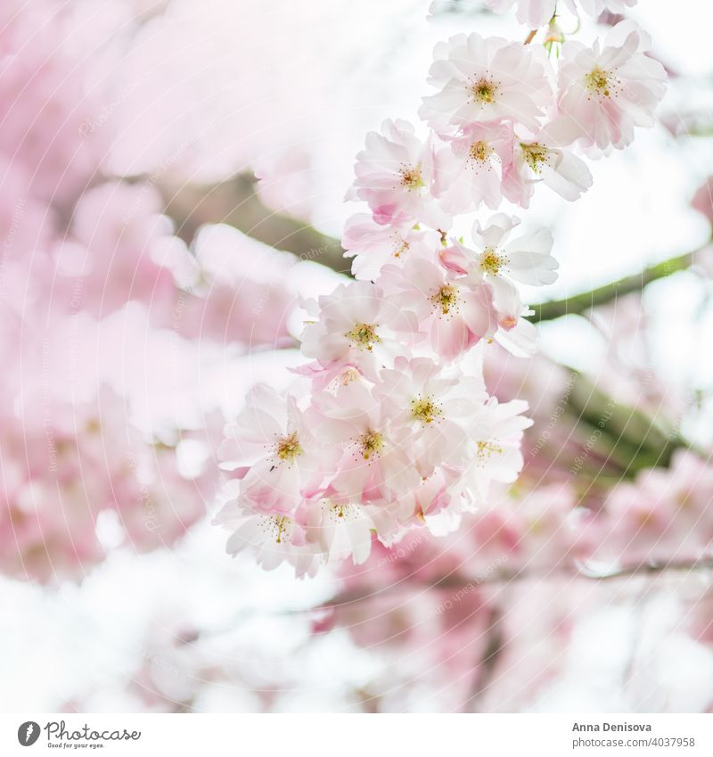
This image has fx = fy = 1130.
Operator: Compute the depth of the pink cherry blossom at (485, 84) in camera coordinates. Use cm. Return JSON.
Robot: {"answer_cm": 36.0}
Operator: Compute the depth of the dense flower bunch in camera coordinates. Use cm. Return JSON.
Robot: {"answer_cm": 35.7}
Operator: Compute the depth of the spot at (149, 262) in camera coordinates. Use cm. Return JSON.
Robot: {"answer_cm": 53.6}
